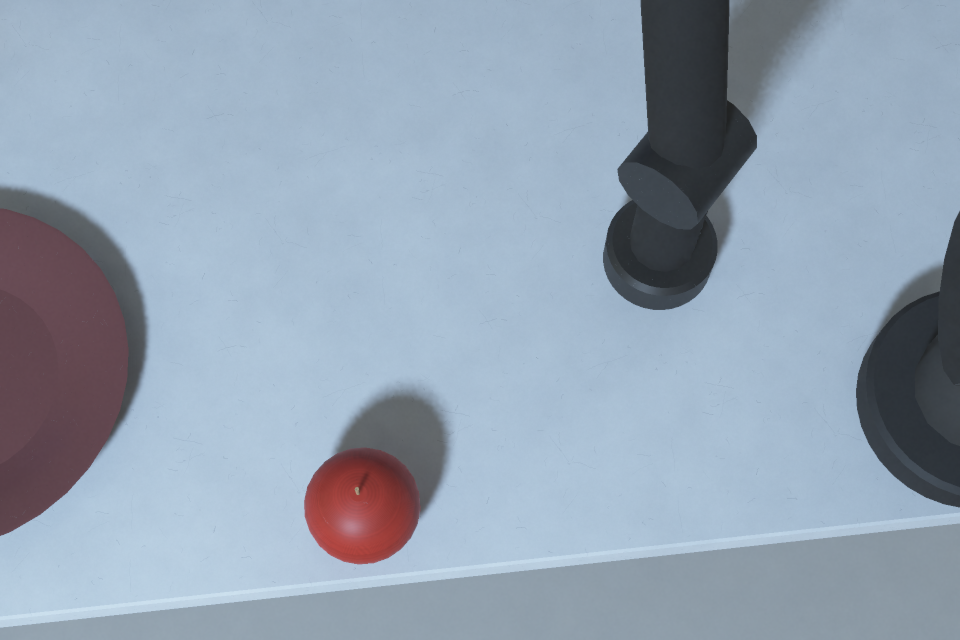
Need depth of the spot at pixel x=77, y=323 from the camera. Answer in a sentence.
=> Judging by eye, the spot at pixel x=77, y=323 is 97.3 centimeters from the camera.
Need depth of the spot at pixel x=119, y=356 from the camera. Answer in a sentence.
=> Judging by eye, the spot at pixel x=119, y=356 is 95.4 centimeters from the camera.
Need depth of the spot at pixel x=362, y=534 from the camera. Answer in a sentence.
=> Judging by eye, the spot at pixel x=362, y=534 is 87.3 centimeters from the camera.
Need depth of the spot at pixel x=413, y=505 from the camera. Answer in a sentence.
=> Judging by eye, the spot at pixel x=413, y=505 is 89.1 centimeters from the camera.
